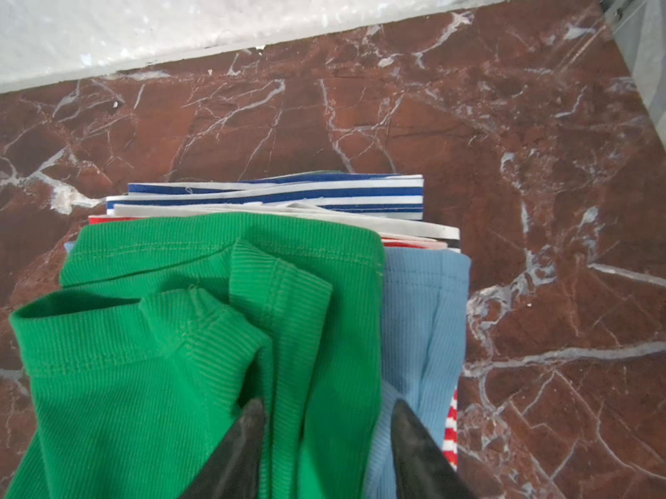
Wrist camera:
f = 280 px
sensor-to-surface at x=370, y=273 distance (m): 0.122
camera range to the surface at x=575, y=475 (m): 0.163
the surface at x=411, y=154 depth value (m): 0.208
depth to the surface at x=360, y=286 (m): 0.120
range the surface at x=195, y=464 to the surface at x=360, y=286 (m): 0.096
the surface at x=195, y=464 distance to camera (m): 0.113
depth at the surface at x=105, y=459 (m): 0.113
